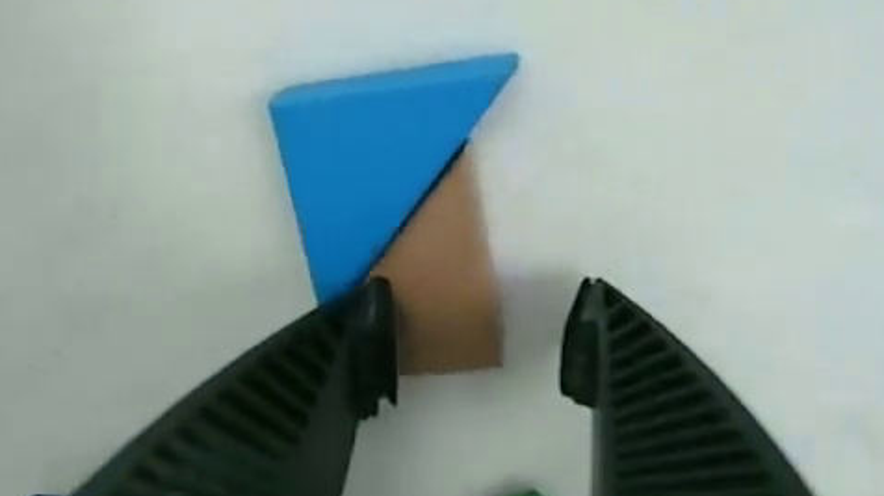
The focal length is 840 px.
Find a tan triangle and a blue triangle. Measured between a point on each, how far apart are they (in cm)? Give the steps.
Tan triangle: at (439, 268), depth ≈ 12.2 cm
Blue triangle: at (368, 140), depth ≈ 11.5 cm
Offset across the image ≈ 2.1 cm
Depth offset = 12.2 − 11.5 = 0.7 cm
Distance = √(offset across the image² + depth offset²) = √(2.1² + 0.7²) = 2.2 cm
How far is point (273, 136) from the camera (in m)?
0.123
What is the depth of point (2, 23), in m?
0.122
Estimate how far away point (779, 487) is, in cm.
8.4
